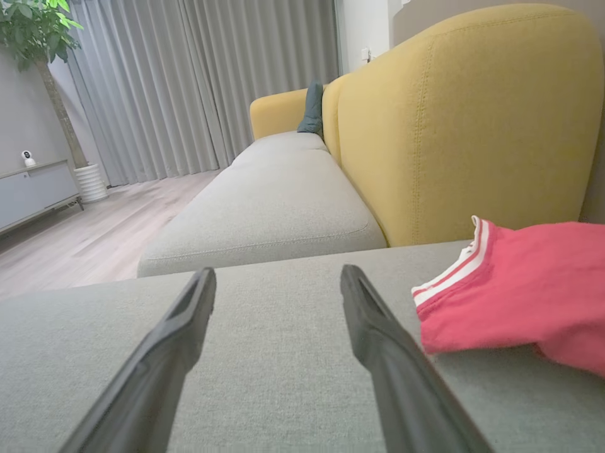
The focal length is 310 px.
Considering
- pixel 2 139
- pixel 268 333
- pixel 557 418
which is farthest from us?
pixel 2 139

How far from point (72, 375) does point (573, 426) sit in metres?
0.410

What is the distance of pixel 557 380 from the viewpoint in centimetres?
22.3

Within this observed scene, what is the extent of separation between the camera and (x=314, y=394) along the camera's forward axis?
0.753ft

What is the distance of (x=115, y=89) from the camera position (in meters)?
3.490

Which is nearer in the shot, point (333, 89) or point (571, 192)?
point (571, 192)

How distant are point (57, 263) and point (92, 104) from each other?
8.887ft

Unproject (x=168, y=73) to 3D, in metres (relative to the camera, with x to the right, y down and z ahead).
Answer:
(-1.500, -1.720, 3.474)

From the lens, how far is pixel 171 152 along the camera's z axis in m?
3.804

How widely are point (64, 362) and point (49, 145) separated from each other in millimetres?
3539

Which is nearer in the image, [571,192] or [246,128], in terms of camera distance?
[571,192]

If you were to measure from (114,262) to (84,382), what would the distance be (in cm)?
150.3

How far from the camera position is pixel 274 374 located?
0.820 ft

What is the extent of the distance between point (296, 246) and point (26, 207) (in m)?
2.704

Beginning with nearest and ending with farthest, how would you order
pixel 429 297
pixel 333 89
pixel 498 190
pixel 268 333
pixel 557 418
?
pixel 557 418, pixel 429 297, pixel 268 333, pixel 498 190, pixel 333 89

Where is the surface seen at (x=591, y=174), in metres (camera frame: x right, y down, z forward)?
(0.478, -0.086, 0.547)

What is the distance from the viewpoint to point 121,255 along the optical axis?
64.35 inches

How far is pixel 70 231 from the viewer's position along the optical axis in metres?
2.273

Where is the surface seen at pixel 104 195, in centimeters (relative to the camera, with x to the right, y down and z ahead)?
(-221.7, -35.7, 333.0)

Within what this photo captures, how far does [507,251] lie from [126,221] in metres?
2.483

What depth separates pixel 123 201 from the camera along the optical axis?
9.979 feet

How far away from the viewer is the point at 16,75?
262.0 cm
